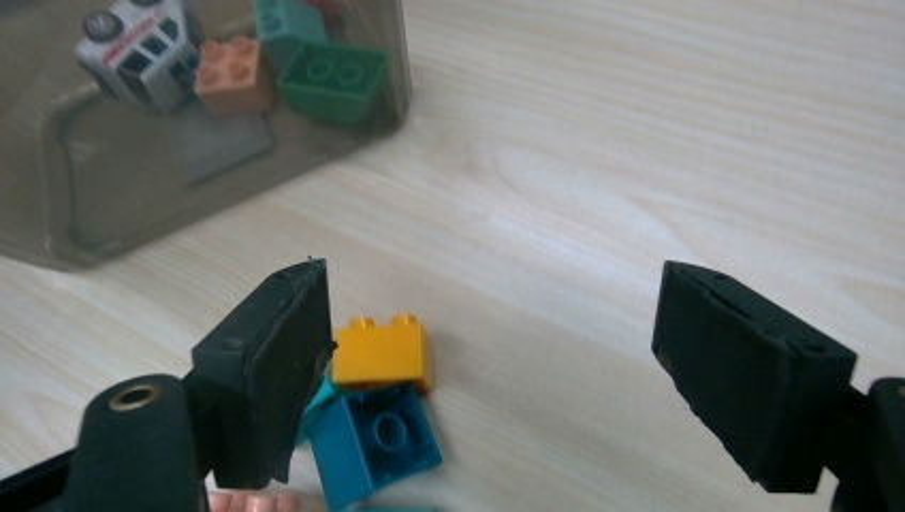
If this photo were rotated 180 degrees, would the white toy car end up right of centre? yes
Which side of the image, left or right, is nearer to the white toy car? left
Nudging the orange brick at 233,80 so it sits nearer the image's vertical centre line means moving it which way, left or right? right
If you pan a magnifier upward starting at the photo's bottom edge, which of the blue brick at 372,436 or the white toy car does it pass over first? the blue brick
